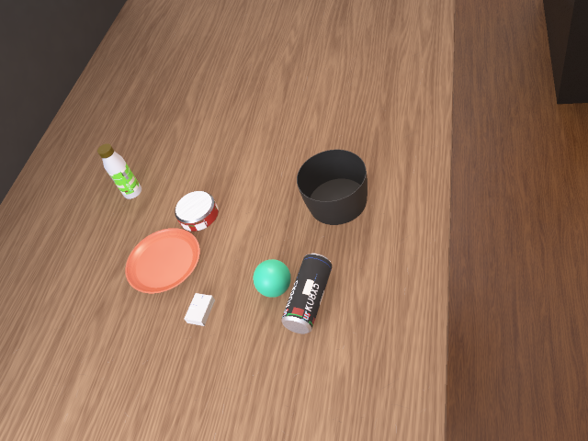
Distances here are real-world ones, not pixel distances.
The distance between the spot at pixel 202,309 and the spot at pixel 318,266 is 0.223 m.
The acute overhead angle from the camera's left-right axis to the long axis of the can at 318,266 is 72 deg.
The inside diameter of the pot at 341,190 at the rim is 0.129 m.
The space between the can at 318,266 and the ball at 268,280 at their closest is 0.010 m.
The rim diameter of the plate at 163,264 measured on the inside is 0.148 m.
